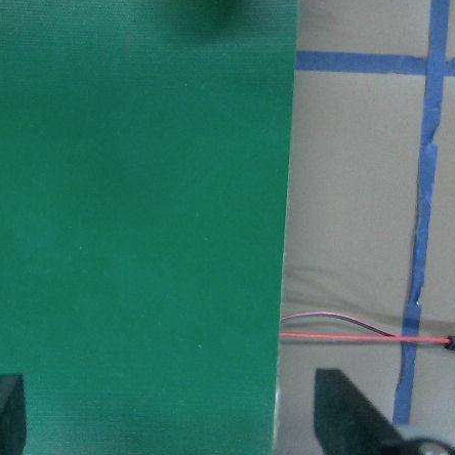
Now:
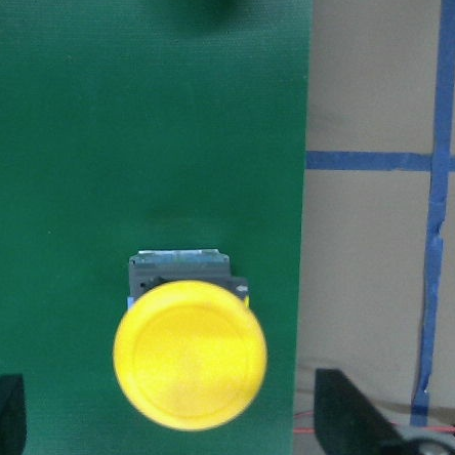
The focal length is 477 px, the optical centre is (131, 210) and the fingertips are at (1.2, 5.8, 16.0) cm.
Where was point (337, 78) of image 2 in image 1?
out of view
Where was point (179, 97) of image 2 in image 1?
out of view
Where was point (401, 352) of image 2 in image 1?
[393, 261]
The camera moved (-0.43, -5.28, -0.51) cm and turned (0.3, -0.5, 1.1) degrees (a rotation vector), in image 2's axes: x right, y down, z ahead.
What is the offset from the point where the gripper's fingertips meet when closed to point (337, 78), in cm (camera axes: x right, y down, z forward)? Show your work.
Match in image 1: out of view, so can't triangulate
Estimated depth ≈ 25.2 cm
Right of the camera = (x − centre x) × depth / focal length = (337 − 131) × 25.2 / 477 = 10.9 cm
Down from the camera = (y − centre y) × depth / focal length = (78 − 210) × 25.2 / 477 = -7.0 cm
From the fingertips = (right, down, depth) − fingertips = (10.9, -7.0, 25.2) − (1.2, 5.8, 16.0) = (9.7, -12.8, 9.2) cm
Is that point where the fingertips would close? no
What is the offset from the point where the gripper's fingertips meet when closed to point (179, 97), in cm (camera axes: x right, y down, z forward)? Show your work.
Match in image 1: out of view, so can't triangulate
Estimated depth ≈ 18.2 cm
Right of the camera = (x − centre x) × depth / focal length = (179 − 131) × 18.2 / 477 = 1.8 cm
Down from the camera = (y − centre y) × depth / focal length = (97 − 210) × 18.2 / 477 = -4.3 cm
From the fingertips = (right, down, depth) − fingertips = (1.8, -4.3, 18.2) − (1.2, 5.8, 16.0) = (0.6, -10.1, 2.2) cm
Is that point where the fingertips would close? no
